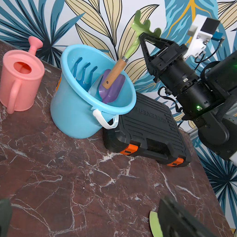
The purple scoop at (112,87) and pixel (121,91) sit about 0.029 meters from each other.
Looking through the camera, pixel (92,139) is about 0.499 meters away.
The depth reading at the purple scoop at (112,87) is 0.462 meters.
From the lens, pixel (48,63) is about 0.591 meters away.
